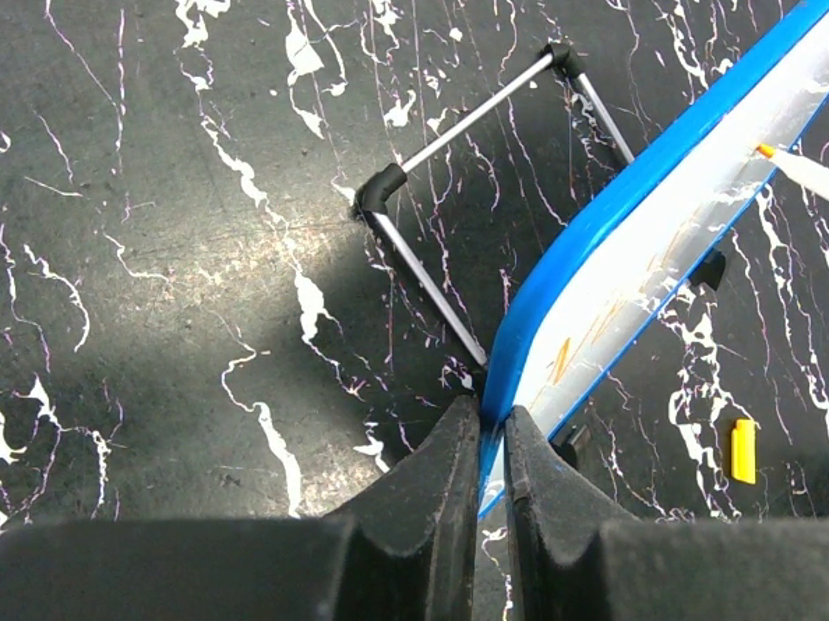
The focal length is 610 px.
### How far forward until the jaws are level with the yellow marker cap located at column 747, row 427? Measure in cm. Tell me briefly.
13 centimetres ahead.

### Sideways move to line up with the yellow marker cap located at column 747, row 427, please. Measure in cm. Tell me briefly.
I'd say 17 centimetres to the right.

